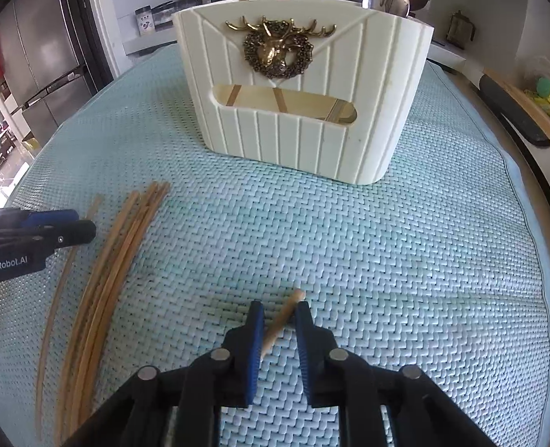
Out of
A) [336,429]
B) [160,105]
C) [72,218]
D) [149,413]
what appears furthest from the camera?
[160,105]

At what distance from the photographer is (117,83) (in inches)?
14.94

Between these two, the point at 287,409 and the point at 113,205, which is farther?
the point at 113,205

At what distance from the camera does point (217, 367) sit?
6.4 cm

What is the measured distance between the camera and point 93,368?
0.309 feet

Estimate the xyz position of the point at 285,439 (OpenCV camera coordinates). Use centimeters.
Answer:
(0.5, 10.7, 8.3)

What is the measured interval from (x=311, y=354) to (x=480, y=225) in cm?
18.6

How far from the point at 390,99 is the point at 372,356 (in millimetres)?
139

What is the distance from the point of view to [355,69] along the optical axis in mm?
100

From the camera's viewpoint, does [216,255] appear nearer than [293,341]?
No

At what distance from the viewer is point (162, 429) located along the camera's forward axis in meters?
0.041

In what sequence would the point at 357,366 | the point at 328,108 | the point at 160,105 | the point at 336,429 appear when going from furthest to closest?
the point at 160,105 > the point at 328,108 > the point at 336,429 > the point at 357,366

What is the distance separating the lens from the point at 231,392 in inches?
2.27

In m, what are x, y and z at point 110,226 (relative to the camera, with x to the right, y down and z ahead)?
(-0.133, -0.001, 0.161)

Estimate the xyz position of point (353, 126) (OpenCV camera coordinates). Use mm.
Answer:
(46, -58, 129)

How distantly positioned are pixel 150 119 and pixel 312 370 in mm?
303

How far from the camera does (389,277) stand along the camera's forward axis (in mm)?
132

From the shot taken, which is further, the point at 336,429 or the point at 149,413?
the point at 336,429

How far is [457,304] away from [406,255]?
0.051 metres

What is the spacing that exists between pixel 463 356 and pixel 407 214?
0.357 ft

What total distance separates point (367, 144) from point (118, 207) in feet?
0.641

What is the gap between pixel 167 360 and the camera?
0.107m

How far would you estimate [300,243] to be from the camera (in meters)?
0.146
